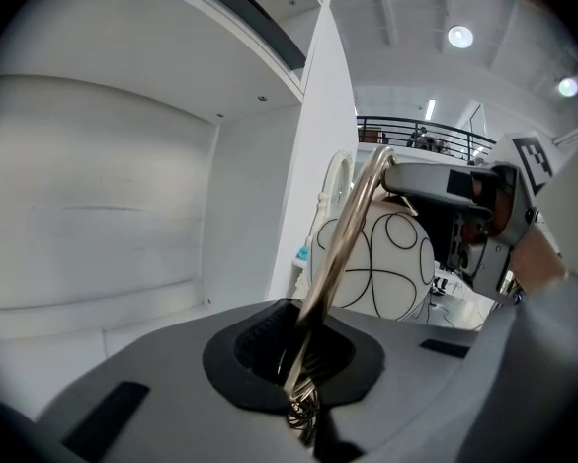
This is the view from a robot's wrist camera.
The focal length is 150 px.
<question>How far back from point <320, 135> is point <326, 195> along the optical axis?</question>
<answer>Seen from the camera, point <326, 195> lies further off than point <320, 135> by about 20.8cm.</answer>
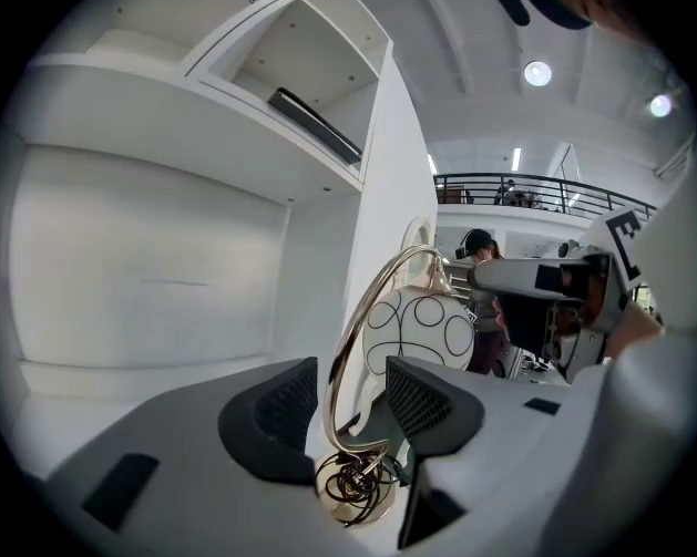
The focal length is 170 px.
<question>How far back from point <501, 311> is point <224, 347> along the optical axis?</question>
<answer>Seen from the camera, point <224, 347> lies further off than point <501, 311> by about 23.6cm.</answer>
